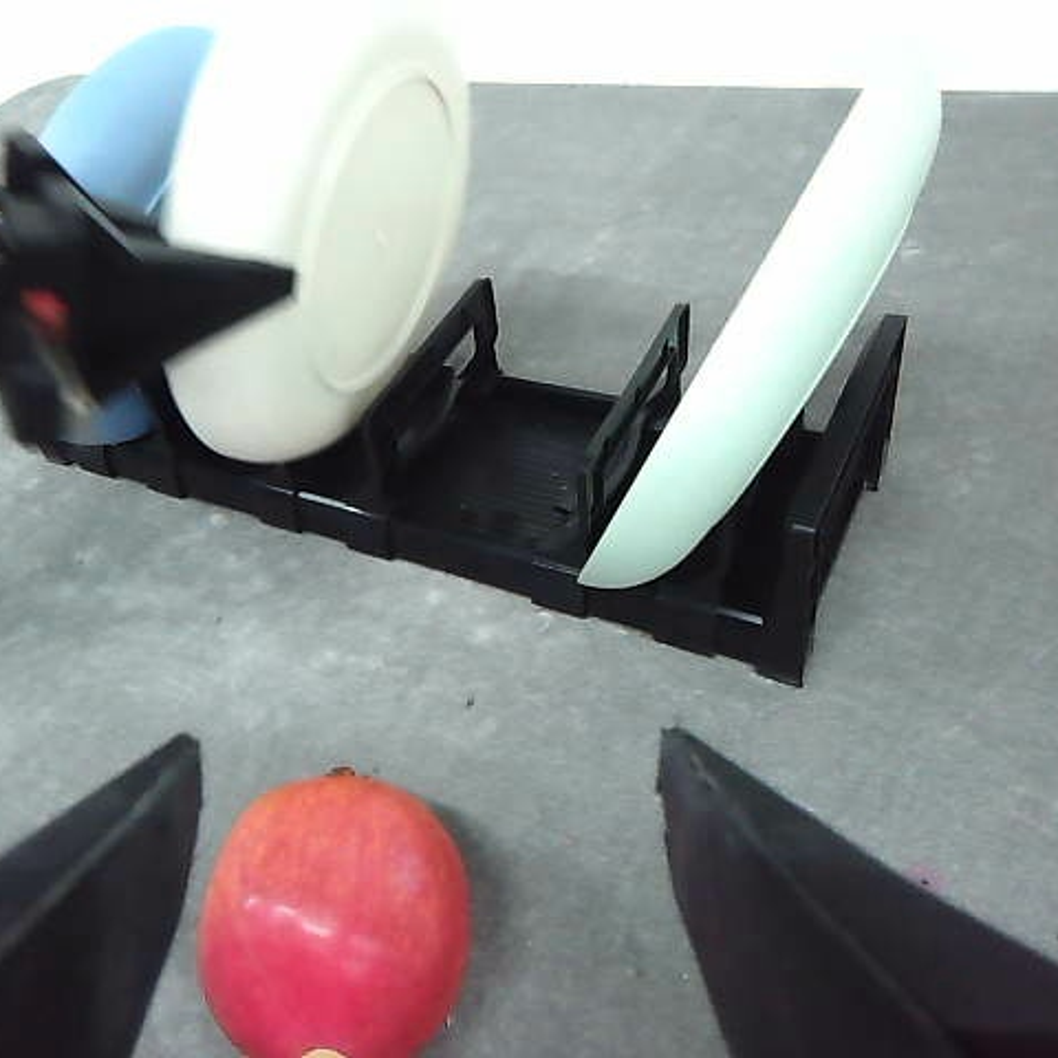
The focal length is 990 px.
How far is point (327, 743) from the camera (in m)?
0.38
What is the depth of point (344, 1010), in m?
0.25
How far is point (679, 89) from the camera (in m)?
0.70
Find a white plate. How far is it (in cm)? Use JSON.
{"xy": [807, 296], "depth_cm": 24.7}
